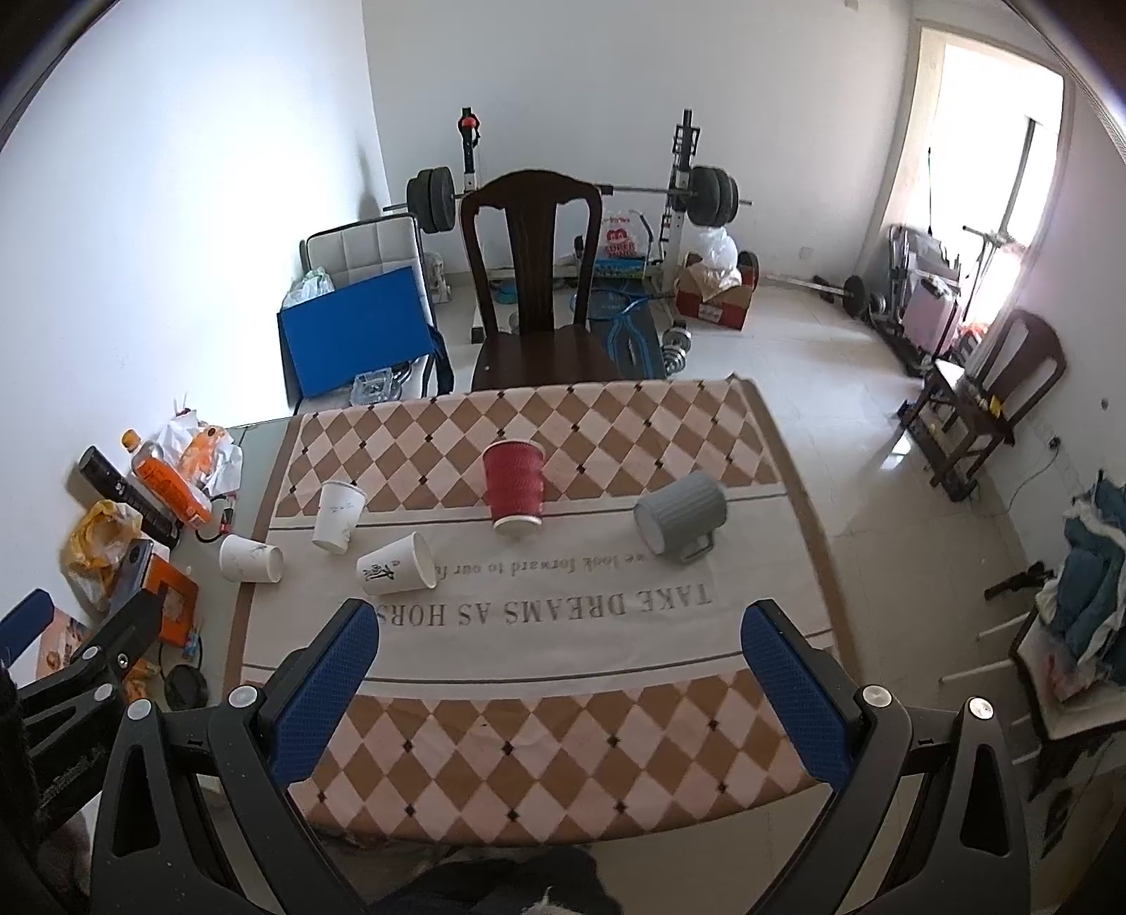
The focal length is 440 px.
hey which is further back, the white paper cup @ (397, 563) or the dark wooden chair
dark wooden chair

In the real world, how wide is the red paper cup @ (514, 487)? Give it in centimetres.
7.8

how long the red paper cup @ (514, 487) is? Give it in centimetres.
12.2

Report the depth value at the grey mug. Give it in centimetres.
53.2

